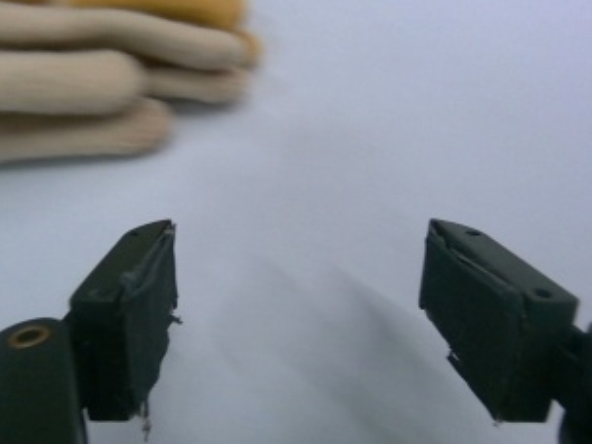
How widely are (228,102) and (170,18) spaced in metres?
0.037

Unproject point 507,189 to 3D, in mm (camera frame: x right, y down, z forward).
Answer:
(73, -11, 152)

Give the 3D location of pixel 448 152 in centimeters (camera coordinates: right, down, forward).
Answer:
(5.5, -2.5, 15.9)

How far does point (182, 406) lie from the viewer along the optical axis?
11.0 centimetres

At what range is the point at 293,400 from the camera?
0.113m

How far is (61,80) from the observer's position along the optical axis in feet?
0.424

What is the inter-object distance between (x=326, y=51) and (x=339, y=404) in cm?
14.4

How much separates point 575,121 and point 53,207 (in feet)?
0.645

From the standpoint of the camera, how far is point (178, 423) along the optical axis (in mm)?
108

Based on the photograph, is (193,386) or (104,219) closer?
(193,386)

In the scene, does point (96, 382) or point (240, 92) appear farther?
point (240, 92)

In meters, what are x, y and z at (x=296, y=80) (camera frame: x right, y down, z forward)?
(0.000, -0.058, 0.176)

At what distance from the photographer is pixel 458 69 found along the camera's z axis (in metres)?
0.185

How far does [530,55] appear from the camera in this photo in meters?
0.193

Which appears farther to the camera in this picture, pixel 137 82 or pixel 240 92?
pixel 240 92

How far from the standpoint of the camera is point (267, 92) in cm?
17.1

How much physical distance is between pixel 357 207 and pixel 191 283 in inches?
2.36

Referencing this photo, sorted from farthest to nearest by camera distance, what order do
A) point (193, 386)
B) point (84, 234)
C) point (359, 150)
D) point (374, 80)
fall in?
point (374, 80)
point (359, 150)
point (84, 234)
point (193, 386)

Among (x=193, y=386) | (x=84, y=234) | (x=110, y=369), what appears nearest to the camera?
(x=110, y=369)

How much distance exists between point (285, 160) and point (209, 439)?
0.093m

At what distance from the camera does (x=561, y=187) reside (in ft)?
0.503

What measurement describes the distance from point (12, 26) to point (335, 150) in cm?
11.5

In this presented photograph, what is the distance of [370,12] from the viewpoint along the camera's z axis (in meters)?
0.205
